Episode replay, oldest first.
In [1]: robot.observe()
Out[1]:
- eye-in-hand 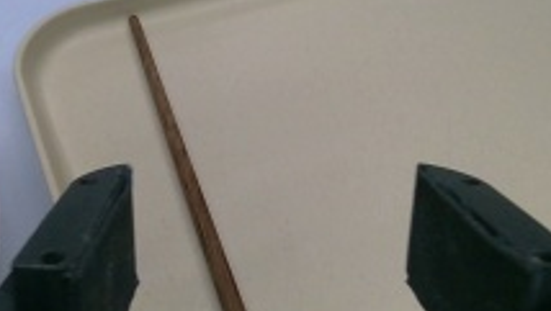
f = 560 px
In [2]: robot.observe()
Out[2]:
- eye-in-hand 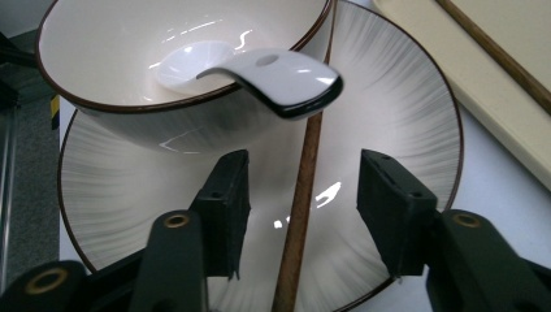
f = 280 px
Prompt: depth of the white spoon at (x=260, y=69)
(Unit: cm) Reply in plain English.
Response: Somewhere near 6.8 cm.

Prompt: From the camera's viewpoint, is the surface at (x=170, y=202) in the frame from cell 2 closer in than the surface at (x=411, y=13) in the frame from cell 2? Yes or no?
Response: Yes

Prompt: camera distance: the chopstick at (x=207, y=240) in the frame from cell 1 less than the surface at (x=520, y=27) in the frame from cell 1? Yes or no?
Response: Yes

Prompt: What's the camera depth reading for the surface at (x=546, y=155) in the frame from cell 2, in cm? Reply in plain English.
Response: 13.5 cm, roughly.

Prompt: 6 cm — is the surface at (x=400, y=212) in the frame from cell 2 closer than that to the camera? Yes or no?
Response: No

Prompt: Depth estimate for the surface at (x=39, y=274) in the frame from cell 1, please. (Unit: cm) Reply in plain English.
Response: Close to 6.7 cm.

